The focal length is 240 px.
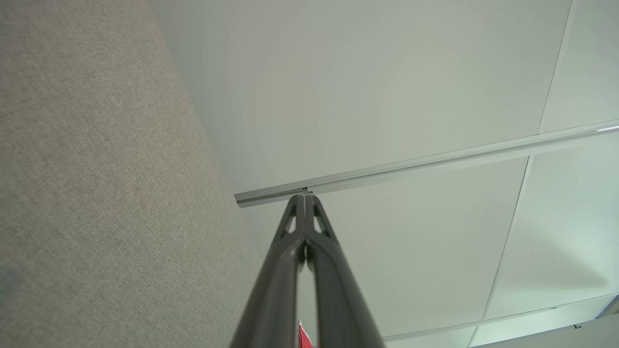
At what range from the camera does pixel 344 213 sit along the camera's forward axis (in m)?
0.888

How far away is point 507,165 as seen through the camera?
839 millimetres

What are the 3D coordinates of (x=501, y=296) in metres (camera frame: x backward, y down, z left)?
(-1.255, 0.617, -1.051)

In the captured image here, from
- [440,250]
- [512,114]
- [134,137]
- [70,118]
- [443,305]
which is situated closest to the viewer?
[70,118]

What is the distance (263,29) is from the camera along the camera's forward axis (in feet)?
1.886

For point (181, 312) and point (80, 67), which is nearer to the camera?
point (80, 67)

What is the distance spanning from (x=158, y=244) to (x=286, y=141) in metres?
0.541

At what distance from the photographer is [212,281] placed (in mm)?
298

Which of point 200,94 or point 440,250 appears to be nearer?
point 200,94

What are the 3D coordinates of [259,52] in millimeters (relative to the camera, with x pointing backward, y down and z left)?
(-599, -334, 126)

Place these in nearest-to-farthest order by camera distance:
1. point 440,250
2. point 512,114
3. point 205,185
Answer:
point 205,185 < point 512,114 < point 440,250

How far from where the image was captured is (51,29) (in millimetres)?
158

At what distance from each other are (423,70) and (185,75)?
63.9 cm

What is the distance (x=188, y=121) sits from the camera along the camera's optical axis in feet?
1.146

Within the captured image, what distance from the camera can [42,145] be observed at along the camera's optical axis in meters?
0.140

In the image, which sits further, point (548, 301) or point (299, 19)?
point (548, 301)

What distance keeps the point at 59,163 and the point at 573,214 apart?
61.99 inches

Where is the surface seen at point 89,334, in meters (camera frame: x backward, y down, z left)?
(-0.144, 0.097, 0.141)

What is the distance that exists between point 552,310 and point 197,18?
2.129 meters

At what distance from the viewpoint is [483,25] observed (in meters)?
0.605

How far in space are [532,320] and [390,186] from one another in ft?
4.545

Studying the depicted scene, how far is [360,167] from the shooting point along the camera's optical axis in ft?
2.618

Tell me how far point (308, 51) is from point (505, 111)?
2.124 feet
